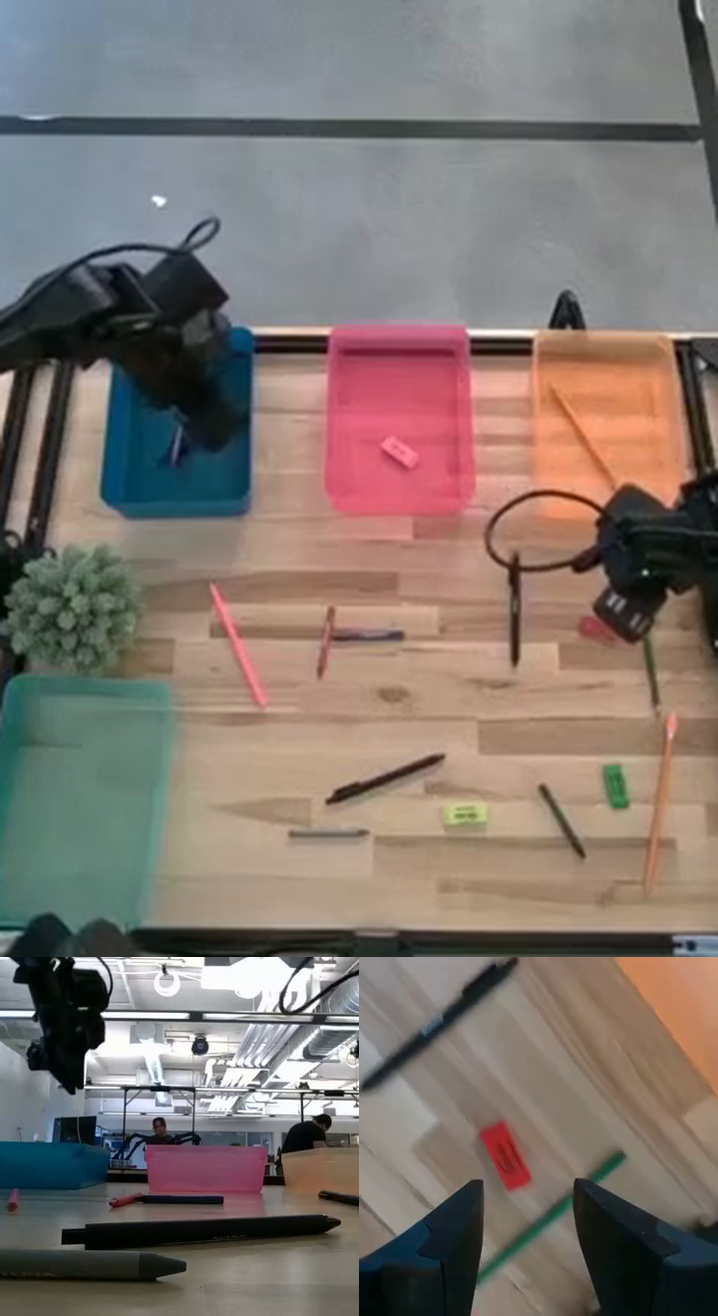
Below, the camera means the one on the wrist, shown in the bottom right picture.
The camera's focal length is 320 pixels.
**Question:** Distance and direction, both horizontal and vertical, from the gripper's aim to the green pencil at (550, 1218)?
**Answer:** 1.1 inches to the right; 3.5 inches down

**Question:** How big is the gap between the gripper tips and the red eraser at (506, 1155)?
**Answer:** 5.1 inches

**Question:** 4 inches forward along the gripper axis — would that still leave it short of the black pen at (438, 1025)? Reply YES or NO.
**Answer:** YES

**Question:** Follow the gripper's pointing line: does it get within 1 inch of the black pen at (438, 1025)? Reply YES or NO.
**Answer:** NO

**Question:** Need depth of the green pencil at (550, 1218) from the camera.
**Answer:** 9.7 inches

